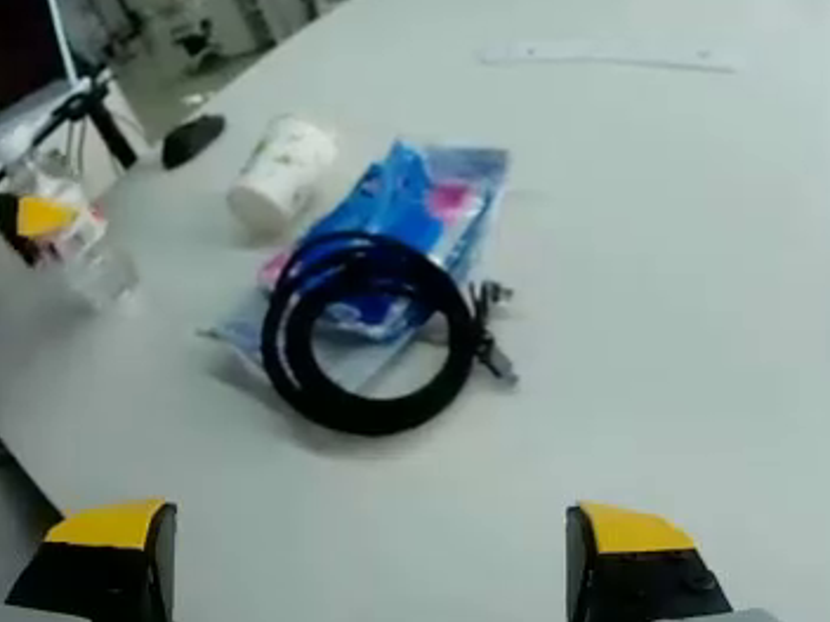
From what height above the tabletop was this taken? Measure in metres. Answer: 0.211 metres
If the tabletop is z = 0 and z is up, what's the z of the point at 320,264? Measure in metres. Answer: 0.048 metres
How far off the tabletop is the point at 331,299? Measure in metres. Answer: 0.035 metres
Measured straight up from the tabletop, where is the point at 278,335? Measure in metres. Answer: 0.039 metres
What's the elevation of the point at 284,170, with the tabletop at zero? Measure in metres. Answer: 0.047 metres
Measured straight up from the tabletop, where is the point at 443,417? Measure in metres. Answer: 0.000 metres
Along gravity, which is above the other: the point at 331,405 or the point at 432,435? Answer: the point at 331,405
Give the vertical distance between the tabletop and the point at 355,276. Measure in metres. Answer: 0.039 metres
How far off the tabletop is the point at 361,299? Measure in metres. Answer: 0.024 metres
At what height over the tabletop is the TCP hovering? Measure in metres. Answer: 0.088 metres
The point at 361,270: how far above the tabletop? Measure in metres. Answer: 0.040 metres
